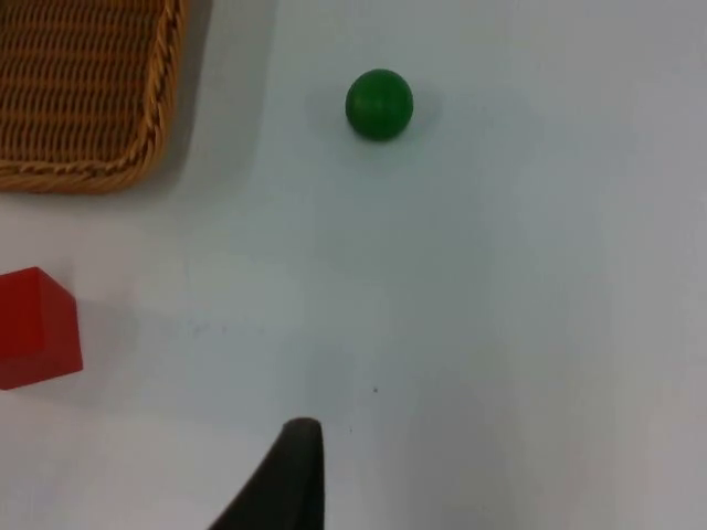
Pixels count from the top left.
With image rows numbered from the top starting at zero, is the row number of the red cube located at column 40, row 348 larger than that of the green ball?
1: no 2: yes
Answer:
2
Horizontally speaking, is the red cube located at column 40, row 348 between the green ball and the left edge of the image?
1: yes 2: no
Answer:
1
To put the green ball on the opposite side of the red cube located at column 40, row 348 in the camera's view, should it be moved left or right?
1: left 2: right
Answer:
1
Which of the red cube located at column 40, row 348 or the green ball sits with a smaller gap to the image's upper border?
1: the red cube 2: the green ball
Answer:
2
